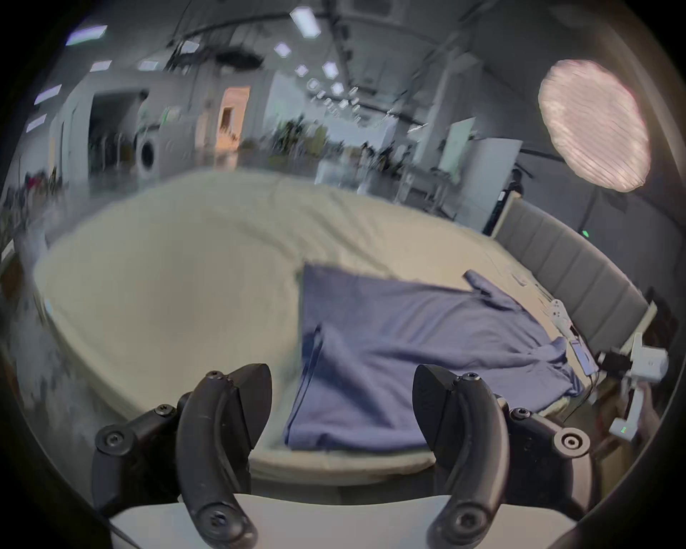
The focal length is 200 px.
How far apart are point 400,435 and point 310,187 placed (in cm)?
93.4

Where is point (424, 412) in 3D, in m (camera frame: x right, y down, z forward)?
(0.041, 0.070, 0.083)

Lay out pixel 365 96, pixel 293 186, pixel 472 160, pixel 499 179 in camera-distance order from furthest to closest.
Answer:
pixel 365 96
pixel 472 160
pixel 499 179
pixel 293 186

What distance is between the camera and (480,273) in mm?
606

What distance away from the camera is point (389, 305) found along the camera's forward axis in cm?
34.6

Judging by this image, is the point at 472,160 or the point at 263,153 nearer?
the point at 472,160

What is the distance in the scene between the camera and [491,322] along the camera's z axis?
379 mm

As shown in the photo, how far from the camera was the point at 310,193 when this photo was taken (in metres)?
0.787

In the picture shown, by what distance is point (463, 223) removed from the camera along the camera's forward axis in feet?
10.023

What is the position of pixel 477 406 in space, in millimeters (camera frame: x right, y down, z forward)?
(49, 48, 53)

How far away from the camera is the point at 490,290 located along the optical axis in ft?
1.578

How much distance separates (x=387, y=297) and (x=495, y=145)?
372.7 centimetres

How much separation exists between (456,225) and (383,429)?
128.3 centimetres

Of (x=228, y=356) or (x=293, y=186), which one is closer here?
(x=228, y=356)

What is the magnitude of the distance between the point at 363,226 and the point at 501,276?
596 mm

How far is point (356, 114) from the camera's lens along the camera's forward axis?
5663 millimetres

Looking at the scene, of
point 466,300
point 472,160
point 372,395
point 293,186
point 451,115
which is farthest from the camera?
point 451,115

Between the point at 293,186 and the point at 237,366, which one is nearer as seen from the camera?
the point at 237,366

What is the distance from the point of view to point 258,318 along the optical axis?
0.853 ft

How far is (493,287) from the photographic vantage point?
1.657 ft

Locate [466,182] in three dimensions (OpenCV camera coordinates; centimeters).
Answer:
(230.0, -173.6, 311.9)

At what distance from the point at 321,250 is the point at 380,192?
13.229 feet

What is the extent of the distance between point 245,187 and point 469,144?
4481 mm
